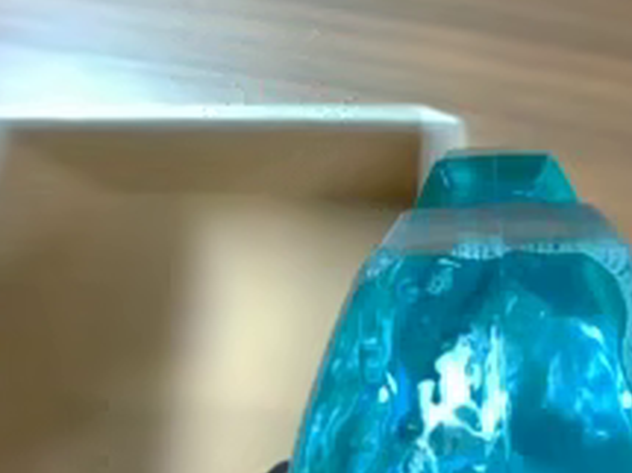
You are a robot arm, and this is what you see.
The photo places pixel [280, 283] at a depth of 17.5 inches.
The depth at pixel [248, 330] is 17.5 inches.
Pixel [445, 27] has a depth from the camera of 17.8 inches.
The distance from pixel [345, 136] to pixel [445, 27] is 5.0 inches.
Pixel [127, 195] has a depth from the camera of 18.5 inches.
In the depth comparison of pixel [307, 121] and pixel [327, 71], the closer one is pixel [307, 121].
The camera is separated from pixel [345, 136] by 14.0 inches.
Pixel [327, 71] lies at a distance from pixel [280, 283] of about 4.1 inches.
